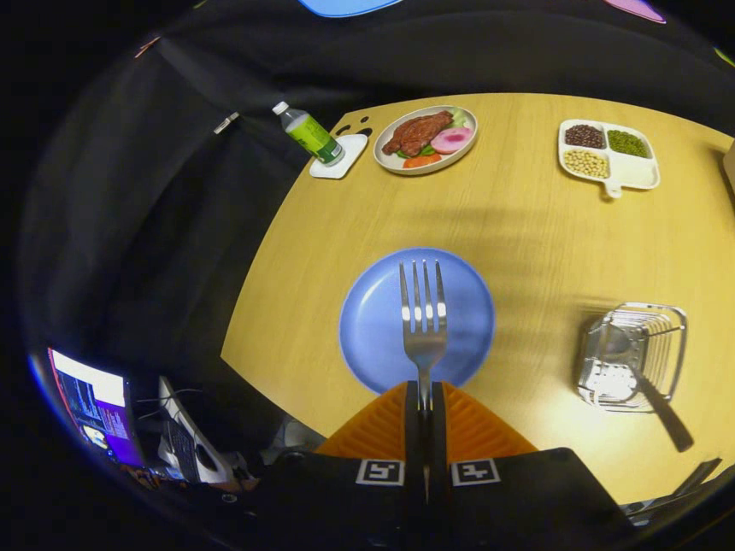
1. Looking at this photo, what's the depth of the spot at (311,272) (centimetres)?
49.3 cm
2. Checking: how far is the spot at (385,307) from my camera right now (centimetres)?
37.1 cm
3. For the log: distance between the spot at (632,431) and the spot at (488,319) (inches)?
9.3 in
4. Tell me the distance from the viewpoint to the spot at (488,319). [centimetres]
28.3 cm
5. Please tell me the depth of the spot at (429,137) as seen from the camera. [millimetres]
442 mm
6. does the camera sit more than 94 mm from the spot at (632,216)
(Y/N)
Y
